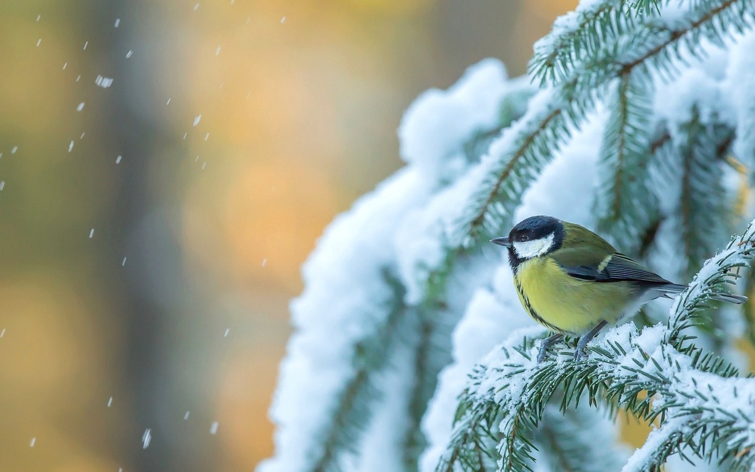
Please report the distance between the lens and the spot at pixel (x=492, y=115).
I'd estimate 23.7 inches.
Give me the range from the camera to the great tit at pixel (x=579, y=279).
Looks like 19.4 inches.
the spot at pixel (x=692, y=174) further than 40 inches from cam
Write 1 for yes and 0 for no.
0
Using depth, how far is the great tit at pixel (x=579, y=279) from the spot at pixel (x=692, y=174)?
3.7 inches
